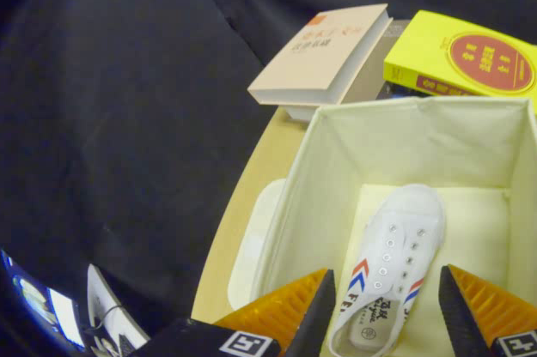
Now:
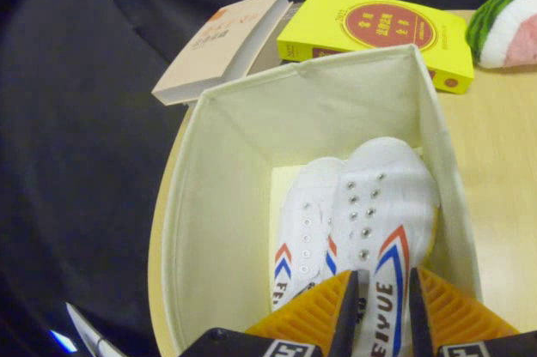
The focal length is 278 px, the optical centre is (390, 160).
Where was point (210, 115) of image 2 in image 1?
[321, 131]
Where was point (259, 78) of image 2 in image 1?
[379, 106]
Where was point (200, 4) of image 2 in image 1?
[297, 6]
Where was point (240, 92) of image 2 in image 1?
[355, 114]
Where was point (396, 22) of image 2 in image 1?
[498, 58]
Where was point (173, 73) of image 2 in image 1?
[271, 74]
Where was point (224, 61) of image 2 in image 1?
[330, 73]
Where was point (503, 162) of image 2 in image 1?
out of view
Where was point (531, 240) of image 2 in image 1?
out of view
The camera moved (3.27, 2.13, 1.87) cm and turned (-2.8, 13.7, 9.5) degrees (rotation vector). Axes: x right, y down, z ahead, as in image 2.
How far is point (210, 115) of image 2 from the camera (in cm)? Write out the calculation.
Same point in image 1: (321, 131)
Lens distortion: too large to triangulate
Depth ≈ 20.0 cm
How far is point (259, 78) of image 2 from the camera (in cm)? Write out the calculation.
Same point in image 1: (379, 106)
Lens distortion: too large to triangulate
Depth ≈ 19.6 cm
